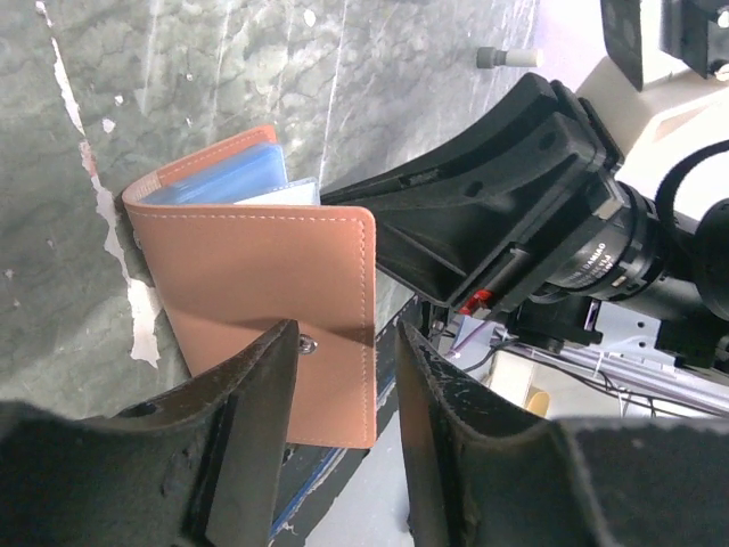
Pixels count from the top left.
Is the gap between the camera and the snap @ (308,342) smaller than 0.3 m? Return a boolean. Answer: true
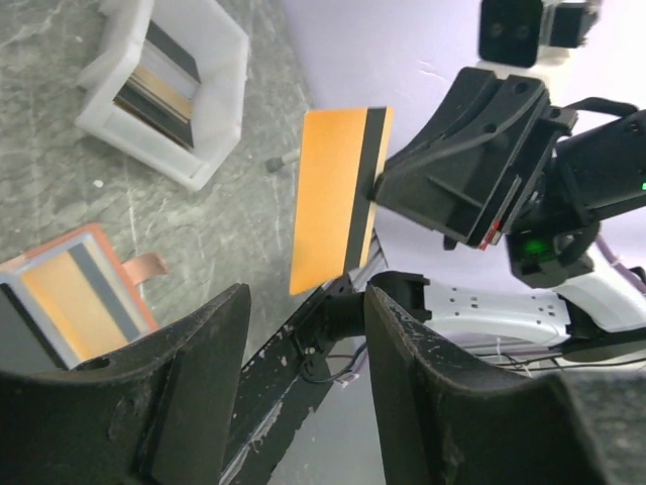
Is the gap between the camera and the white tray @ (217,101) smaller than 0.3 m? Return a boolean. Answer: false
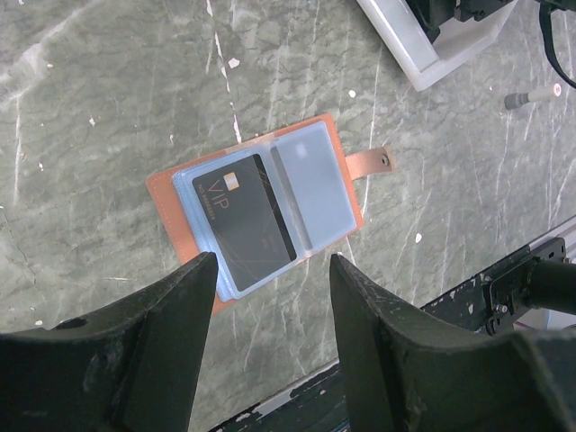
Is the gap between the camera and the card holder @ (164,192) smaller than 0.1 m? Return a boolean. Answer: false
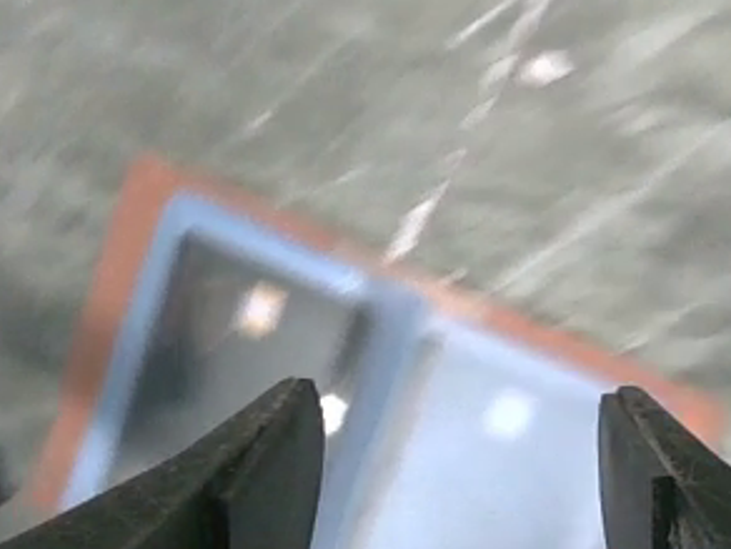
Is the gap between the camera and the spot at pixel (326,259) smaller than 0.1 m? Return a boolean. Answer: false
